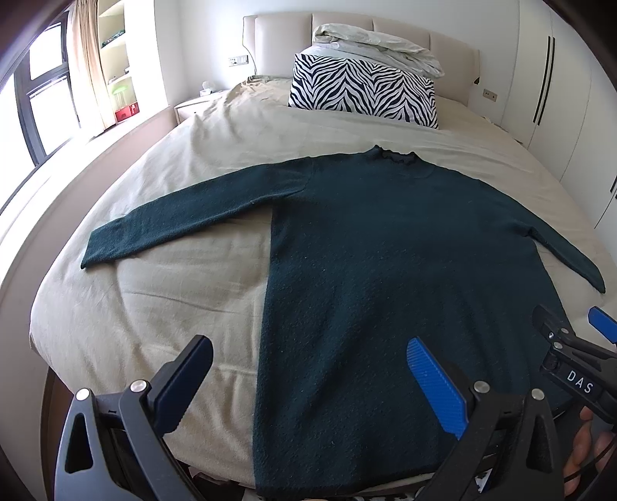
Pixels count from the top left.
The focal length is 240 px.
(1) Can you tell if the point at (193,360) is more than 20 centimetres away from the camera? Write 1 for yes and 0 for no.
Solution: 0
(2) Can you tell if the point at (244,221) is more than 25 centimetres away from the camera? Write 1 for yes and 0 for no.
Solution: 1
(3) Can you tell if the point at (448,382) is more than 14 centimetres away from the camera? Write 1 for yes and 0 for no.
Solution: 0
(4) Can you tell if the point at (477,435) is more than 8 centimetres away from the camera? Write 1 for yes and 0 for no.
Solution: 0
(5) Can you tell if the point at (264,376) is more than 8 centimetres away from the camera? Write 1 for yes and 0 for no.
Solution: 1
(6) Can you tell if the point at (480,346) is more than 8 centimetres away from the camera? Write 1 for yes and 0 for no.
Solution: 1
